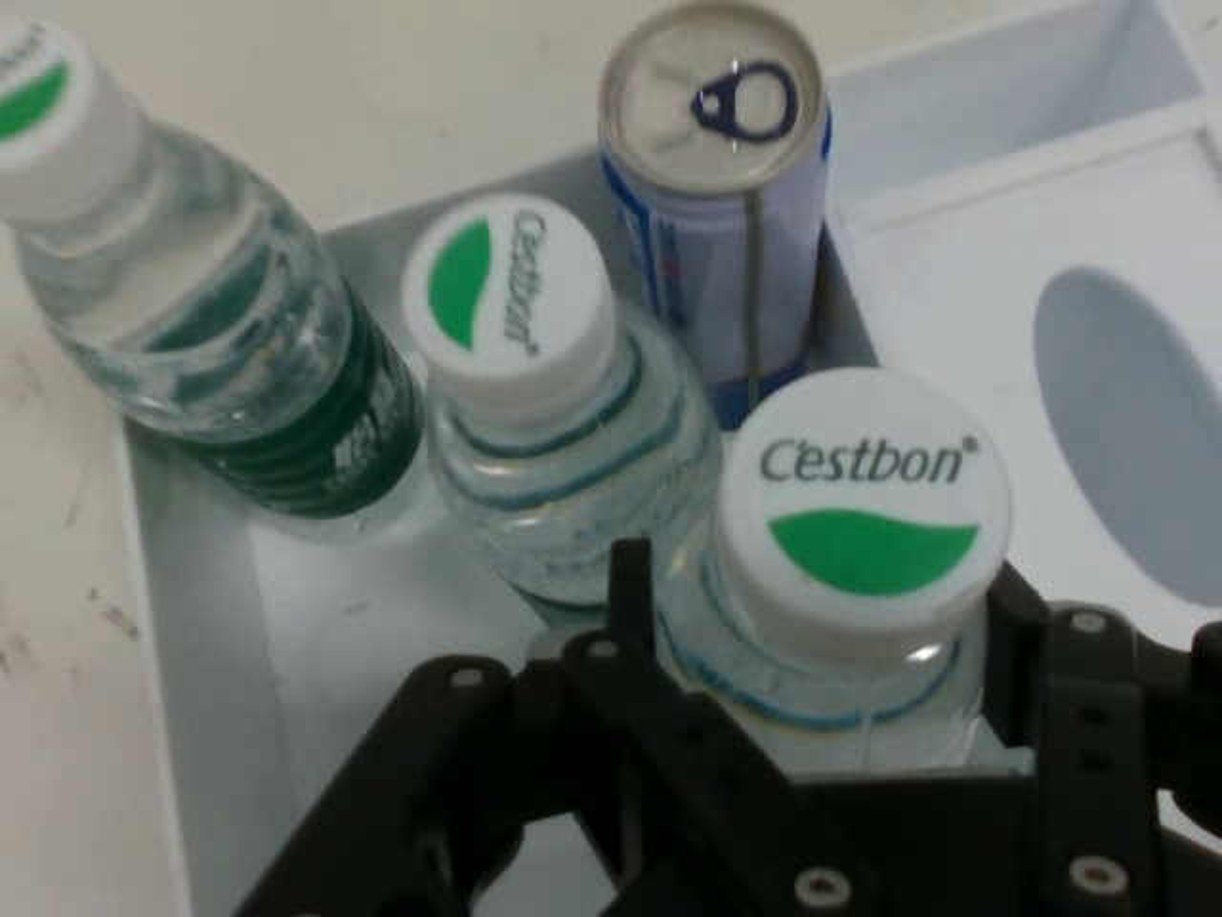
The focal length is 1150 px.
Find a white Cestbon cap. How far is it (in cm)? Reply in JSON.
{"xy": [863, 501], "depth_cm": 14.3}
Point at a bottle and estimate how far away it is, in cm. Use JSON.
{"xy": [575, 440], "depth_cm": 20.2}
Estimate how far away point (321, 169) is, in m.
0.42
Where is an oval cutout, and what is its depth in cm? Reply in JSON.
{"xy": [1131, 400], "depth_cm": 27.8}
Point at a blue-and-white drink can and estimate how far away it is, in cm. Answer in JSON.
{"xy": [715, 123], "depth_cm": 24.6}
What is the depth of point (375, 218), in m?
0.31
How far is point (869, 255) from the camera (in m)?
0.29
